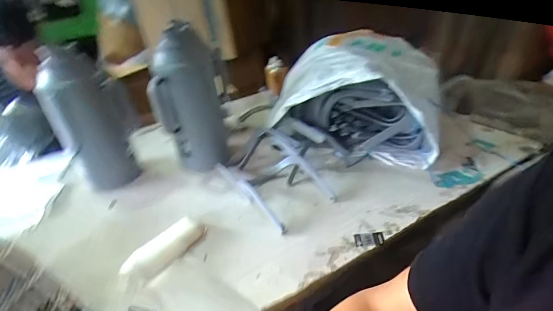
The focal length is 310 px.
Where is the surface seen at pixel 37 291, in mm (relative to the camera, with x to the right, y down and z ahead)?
(-381, 217, 500)

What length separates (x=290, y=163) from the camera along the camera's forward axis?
0.788 metres

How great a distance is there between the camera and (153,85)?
0.728m

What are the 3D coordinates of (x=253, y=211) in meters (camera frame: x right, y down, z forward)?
(-0.050, 0.120, 0.668)

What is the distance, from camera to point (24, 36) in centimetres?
113.6

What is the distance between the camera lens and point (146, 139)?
106.7 cm

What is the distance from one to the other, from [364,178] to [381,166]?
6.4 centimetres

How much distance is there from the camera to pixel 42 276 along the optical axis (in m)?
0.507

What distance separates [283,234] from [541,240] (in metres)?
0.464

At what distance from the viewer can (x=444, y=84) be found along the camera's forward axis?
4.823 feet

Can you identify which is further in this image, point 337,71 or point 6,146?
point 6,146

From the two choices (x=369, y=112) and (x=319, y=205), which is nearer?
(x=319, y=205)

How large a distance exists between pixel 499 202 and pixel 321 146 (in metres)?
0.622

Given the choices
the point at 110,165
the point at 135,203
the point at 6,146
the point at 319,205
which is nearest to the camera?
the point at 319,205

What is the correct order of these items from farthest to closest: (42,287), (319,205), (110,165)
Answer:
(110,165)
(319,205)
(42,287)

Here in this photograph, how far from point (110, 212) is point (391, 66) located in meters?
0.791

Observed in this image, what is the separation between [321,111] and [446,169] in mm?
338

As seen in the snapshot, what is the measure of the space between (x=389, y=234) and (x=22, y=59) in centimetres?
142.1

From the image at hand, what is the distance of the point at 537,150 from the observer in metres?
0.772

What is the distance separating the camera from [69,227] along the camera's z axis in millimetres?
713

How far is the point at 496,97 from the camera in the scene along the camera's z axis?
1.432 m

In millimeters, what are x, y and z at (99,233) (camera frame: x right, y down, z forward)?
(-409, 181, 724)

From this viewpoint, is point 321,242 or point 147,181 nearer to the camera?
point 321,242
